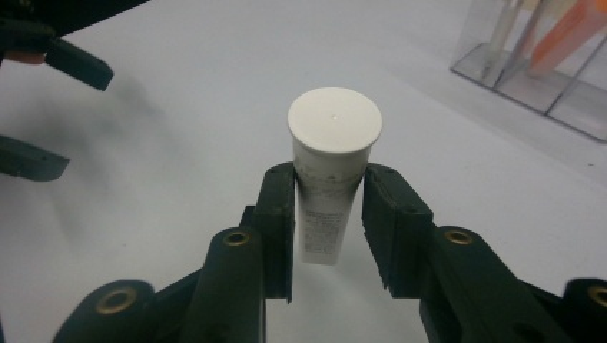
the flat round cap depth (from camera) - 8 centimetres
the organizer z distance from camera - 22 centimetres
dist the organizer at (537,65) to the flat round cap at (334,119) - 22 centimetres
